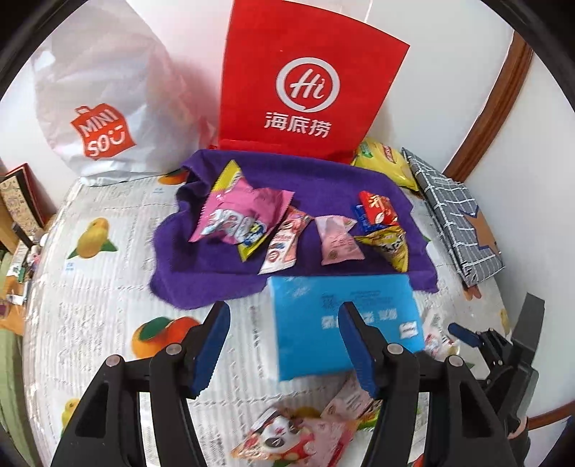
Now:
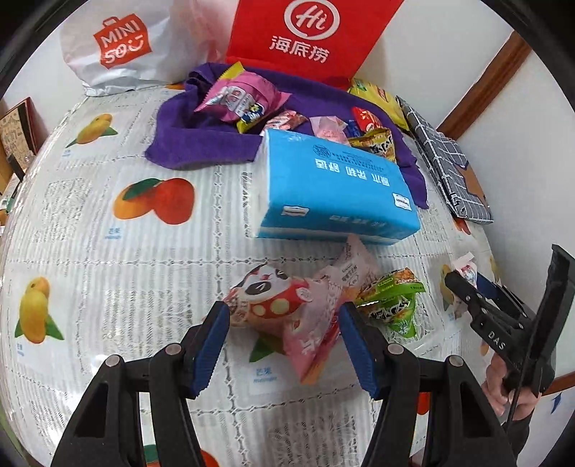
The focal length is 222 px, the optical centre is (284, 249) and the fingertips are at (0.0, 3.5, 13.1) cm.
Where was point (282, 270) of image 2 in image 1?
[294, 413]
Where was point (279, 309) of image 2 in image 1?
[291, 457]
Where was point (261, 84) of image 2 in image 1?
[258, 201]
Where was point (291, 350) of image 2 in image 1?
out of view
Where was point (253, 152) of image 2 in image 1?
[259, 289]
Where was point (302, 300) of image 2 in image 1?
[308, 454]
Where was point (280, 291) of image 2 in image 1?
[292, 446]
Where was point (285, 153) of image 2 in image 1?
[291, 314]
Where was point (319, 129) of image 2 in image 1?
[325, 234]
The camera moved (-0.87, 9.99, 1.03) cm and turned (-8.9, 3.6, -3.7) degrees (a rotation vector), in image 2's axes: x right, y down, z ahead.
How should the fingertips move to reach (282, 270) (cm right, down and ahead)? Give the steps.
Match in image 1: (294, 413)
Lens distortion: too large to triangulate
Depth by eye ≈ 18.5 cm
Right of the camera = (x - centre x) · depth / focal length = (282 - 284) · 18.5 / 222 = -0.2 cm
Down from the camera = (y - centre y) · depth / focal length = (270 - 249) · 18.5 / 222 = 1.8 cm
Offset = (right, down, depth) - fingertips = (-0.2, 1.8, 18.5) - (0.0, 3.5, 13.1) = (-0.2, -1.7, 5.4) cm
Is that point where the fingertips would close? no
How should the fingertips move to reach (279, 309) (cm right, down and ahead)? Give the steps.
Match in image 1: (291, 457)
Lens distortion: too large to triangulate
Depth by eye ≈ 12.0 cm
Right of the camera = (x - centre x) · depth / focal length = (279 - 284) · 12.0 / 222 = -0.3 cm
Down from the camera = (y - centre y) · depth / focal length = (309 - 249) · 12.0 / 222 = 3.2 cm
Offset = (right, down, depth) - fingertips = (-0.3, 3.2, 12.0) - (0.0, 3.5, 13.1) = (-0.3, -0.3, -1.1) cm
Is that point where the fingertips would close? yes
